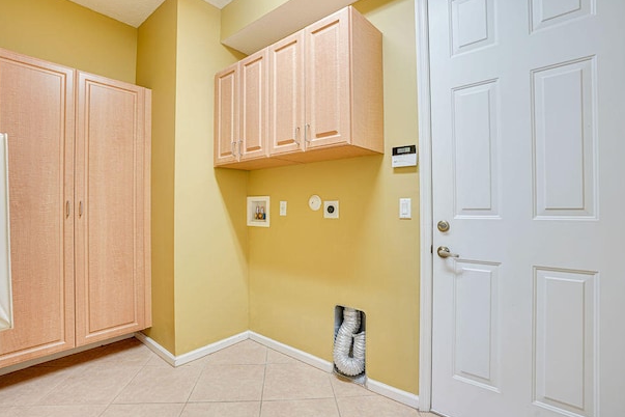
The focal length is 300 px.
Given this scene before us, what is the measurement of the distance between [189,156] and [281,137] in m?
0.81

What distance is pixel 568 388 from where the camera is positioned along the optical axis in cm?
136

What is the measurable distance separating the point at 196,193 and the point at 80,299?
1.08 meters

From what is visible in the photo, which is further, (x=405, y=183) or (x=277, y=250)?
(x=277, y=250)

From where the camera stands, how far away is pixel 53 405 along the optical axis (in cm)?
173

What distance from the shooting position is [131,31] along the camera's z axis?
2.68 m

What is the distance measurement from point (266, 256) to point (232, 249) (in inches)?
11.9

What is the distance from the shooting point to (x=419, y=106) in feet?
5.73

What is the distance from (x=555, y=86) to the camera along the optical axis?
4.55 feet

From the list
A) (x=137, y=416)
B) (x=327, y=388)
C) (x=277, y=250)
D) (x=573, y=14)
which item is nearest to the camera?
(x=573, y=14)

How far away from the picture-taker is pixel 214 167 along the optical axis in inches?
96.8

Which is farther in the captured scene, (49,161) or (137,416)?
(49,161)

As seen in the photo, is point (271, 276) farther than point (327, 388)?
Yes

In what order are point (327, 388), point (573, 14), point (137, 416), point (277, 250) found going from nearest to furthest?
point (573, 14)
point (137, 416)
point (327, 388)
point (277, 250)

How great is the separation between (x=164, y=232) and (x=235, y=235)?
1.86 ft

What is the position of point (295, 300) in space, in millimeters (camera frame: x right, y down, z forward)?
(-132, 715, 2354)

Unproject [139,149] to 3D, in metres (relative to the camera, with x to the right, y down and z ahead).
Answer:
(-1.39, -0.47, 2.40)

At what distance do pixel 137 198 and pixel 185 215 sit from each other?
0.47 m

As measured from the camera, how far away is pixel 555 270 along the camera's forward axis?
1395 mm

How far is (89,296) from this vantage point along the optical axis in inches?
83.7

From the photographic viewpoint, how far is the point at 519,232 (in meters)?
1.47

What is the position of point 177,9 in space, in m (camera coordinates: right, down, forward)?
(-1.01, -1.48, 2.23)

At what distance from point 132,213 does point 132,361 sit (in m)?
1.13
